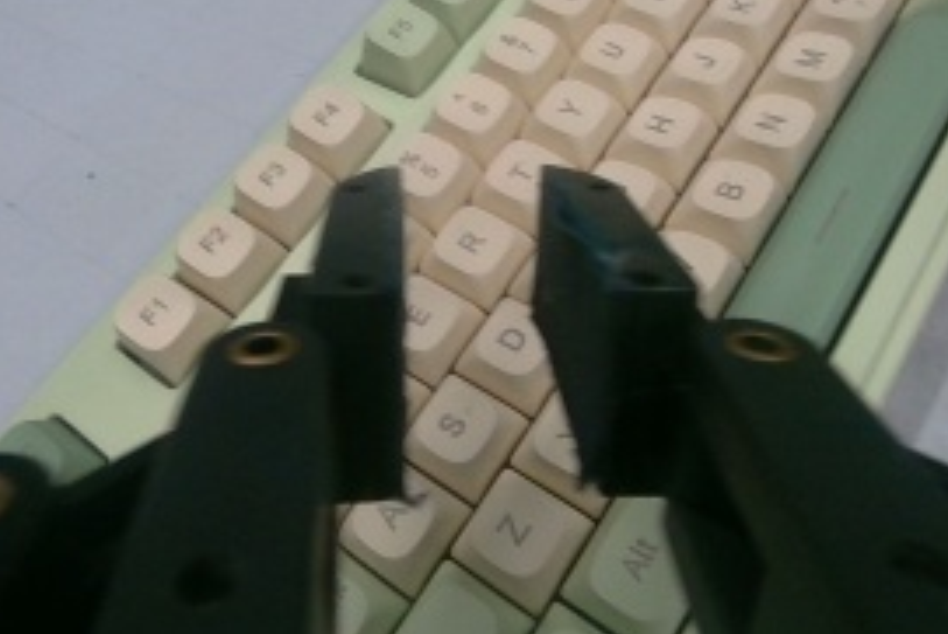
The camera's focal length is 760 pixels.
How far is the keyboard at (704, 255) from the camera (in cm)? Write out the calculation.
Actual span ~ 13.3 cm
Edge pixels: (379, 13), (888, 391)
Span in the image = sqrt((888 - 379)**2 + (391 - 13)**2) = 634 px
Depth = focal length * actual span / span in the image = 760 * 13.3 / 634 = 15.9 cm
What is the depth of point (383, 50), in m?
0.177
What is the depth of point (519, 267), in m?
0.152
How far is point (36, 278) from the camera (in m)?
0.221
